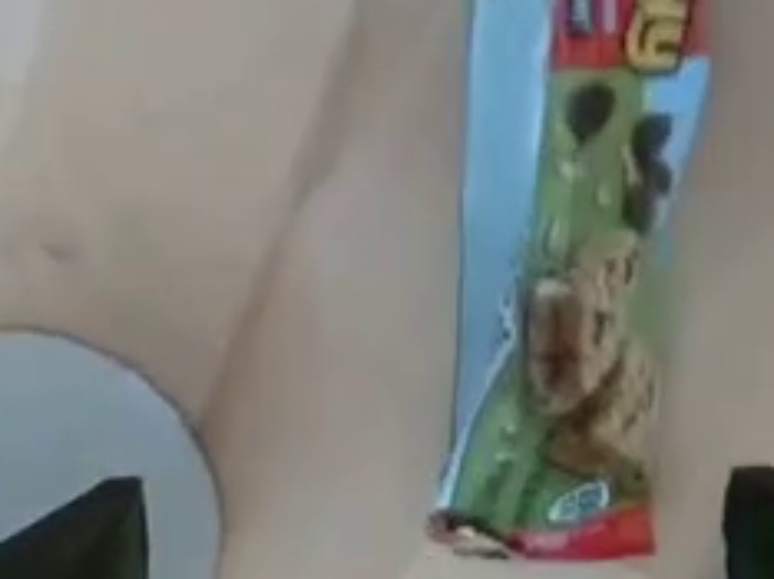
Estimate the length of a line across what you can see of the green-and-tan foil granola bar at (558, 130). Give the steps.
True size ≈ 3.2 cm
Opposite edges: (467, 120), (694, 145)
Size in the image = √((694 - 467)² + (145 - 120)²) = 228 px
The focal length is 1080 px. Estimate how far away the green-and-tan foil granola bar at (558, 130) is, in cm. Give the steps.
Distance from the camera = focal length × true size / size in the image = 1080 × 3.2 / 228 = 15.2 cm
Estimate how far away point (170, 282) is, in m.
0.189
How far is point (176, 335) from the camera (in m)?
0.193
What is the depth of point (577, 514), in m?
0.174
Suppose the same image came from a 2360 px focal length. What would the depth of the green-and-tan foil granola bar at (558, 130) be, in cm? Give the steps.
Distance from the camera = focal length × true size / size in the image = 2360 × 3.2 / 228 = 33.1 cm
